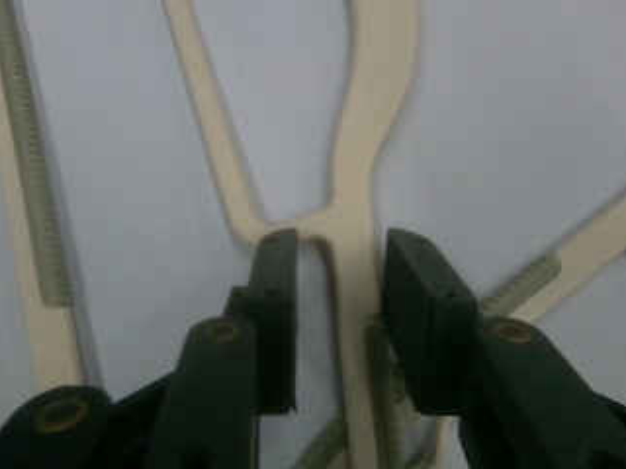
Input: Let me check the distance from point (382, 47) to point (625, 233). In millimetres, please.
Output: I get 70 mm.
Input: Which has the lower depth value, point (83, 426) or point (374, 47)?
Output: Point (83, 426), by the look of it.
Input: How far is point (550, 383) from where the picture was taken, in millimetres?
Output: Point (550, 383) sits about 56 mm away.
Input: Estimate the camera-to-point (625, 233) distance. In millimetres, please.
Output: Point (625, 233) sits about 96 mm away.
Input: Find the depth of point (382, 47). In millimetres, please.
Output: Close to 104 mm.
